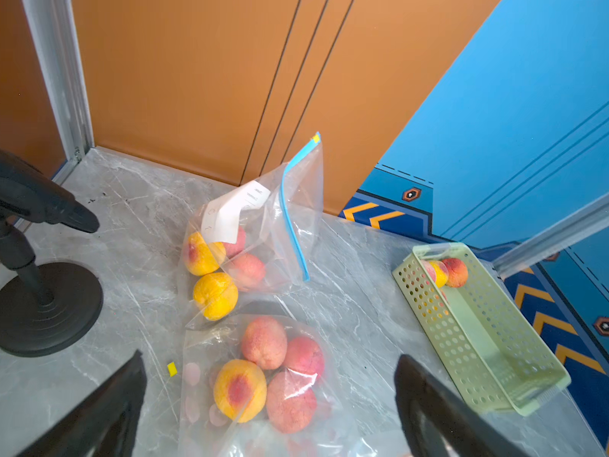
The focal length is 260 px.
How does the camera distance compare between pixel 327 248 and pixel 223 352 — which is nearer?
pixel 223 352

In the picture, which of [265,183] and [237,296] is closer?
[265,183]

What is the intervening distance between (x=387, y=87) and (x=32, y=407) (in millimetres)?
655

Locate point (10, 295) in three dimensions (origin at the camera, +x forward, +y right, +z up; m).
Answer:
(0.273, -0.364, -0.078)

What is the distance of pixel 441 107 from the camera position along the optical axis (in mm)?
520

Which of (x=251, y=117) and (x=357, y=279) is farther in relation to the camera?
(x=357, y=279)

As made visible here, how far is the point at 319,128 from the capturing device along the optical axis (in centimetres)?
52.3

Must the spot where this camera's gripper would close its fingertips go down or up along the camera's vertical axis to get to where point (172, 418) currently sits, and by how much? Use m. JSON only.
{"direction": "down", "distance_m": 0.170}

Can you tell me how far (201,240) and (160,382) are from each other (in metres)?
0.180

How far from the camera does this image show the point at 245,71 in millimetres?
431

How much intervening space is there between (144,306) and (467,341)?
54.9cm

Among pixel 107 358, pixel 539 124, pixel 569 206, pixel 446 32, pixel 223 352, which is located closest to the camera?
pixel 107 358

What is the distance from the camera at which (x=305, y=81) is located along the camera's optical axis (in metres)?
0.454

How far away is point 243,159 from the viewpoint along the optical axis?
558mm

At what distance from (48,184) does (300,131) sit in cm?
41.8

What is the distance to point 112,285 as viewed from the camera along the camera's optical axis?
13.70 inches

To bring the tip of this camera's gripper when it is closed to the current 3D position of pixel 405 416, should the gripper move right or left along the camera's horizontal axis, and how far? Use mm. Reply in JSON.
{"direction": "right", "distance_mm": 47}

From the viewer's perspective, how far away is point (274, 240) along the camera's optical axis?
11.93 inches

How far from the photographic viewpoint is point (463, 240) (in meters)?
0.834

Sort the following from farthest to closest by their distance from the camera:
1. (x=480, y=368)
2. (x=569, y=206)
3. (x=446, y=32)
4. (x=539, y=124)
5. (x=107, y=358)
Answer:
1. (x=569, y=206)
2. (x=539, y=124)
3. (x=480, y=368)
4. (x=446, y=32)
5. (x=107, y=358)

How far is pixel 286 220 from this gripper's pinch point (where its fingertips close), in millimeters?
221

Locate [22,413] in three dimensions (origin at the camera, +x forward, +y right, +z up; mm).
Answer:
(241, -303, -186)

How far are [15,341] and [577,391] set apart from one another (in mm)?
1116

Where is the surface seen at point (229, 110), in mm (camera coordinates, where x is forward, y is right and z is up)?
(475, -147, 214)

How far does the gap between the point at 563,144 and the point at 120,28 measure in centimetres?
87.1

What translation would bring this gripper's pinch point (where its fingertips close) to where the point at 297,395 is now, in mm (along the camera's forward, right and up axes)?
(237, 1, -151)

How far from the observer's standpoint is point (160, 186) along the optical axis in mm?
487
